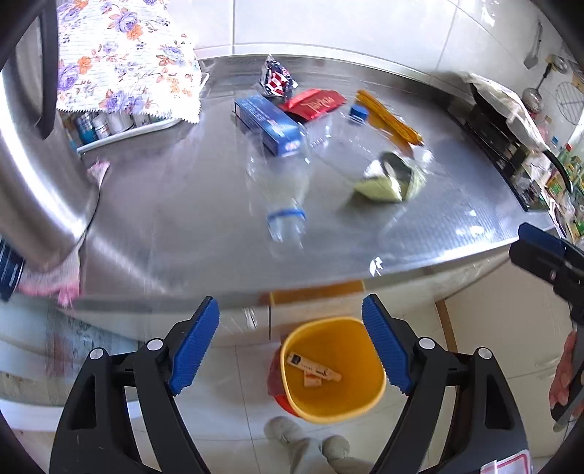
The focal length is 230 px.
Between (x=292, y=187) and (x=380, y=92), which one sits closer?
(x=292, y=187)

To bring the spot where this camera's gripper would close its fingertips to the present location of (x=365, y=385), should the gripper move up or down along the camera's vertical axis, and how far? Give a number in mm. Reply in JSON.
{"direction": "down", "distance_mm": 310}

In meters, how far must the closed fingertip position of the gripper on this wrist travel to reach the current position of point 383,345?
0.06

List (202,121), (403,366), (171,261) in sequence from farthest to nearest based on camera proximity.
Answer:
(202,121) → (171,261) → (403,366)

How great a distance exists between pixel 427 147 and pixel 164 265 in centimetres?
42.1

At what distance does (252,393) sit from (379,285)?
2.656 feet

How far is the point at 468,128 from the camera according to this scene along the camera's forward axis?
17.64 inches

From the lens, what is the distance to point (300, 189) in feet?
0.74

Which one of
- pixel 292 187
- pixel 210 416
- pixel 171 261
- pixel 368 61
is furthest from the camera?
pixel 210 416

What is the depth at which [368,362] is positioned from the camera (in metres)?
0.45

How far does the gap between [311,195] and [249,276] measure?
105 mm

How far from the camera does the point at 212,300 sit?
0.354ft

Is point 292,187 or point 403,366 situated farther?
point 292,187

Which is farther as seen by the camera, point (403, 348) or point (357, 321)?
point (357, 321)

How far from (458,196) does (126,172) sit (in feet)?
1.52

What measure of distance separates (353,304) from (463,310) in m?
0.83

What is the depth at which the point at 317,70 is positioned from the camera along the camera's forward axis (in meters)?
0.45

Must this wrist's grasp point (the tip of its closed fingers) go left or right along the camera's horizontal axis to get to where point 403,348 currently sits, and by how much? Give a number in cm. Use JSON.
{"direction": "right", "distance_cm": 4.3}

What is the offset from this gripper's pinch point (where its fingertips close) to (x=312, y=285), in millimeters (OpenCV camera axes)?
(18, 2, 45)

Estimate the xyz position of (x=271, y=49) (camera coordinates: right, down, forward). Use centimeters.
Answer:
(-4.6, -45.5, 39.2)

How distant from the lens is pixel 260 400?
0.72m

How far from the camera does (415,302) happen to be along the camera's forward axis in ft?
1.89

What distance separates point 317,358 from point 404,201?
1.741ft

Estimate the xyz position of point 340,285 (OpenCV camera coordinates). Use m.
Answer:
(0.042, 0.039, 0.184)

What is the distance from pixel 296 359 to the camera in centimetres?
57.7

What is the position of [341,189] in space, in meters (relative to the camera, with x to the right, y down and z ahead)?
(0.054, -0.054, 0.233)

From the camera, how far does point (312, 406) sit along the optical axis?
0.43 meters
